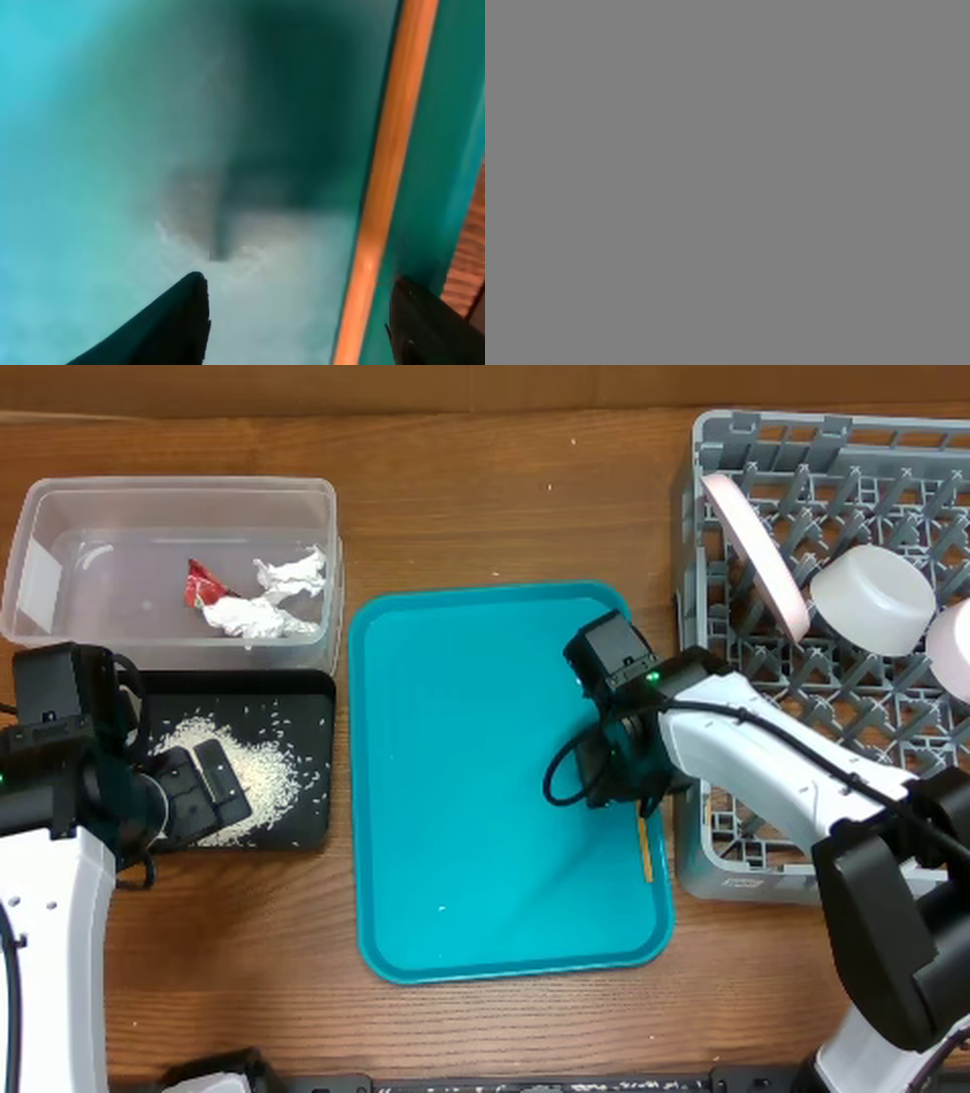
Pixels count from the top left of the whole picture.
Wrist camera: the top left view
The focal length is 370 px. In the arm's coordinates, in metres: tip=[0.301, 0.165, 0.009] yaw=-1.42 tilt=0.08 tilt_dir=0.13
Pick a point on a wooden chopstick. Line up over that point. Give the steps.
Wooden chopstick: pixel (392, 126)
Where the gripper would land: (296, 262)
Error right in the image ≈ 0.024 m
Error up in the image ≈ 0.042 m
Image right, in the arm's axes = (cos(yaw), sin(yaw)) = (cos(-1.42), sin(-1.42)) = (0.150, -0.989)
Image up, in the arm's axes = (-sin(yaw), cos(yaw)) = (0.989, 0.150)
Move = error right · image right + error up · image up = 0.024 · (0.150, -0.989) + 0.042 · (0.989, 0.150) = (0.045, -0.017) m
Target = tip + move = (0.301, 0.165) + (0.045, -0.017) = (0.346, 0.148) m
Distance to move = √(0.045² + (-0.017)²) = 0.048 m
Lined up to begin with (within 0.02 m)? 0.048 ≥ 0.02, so no
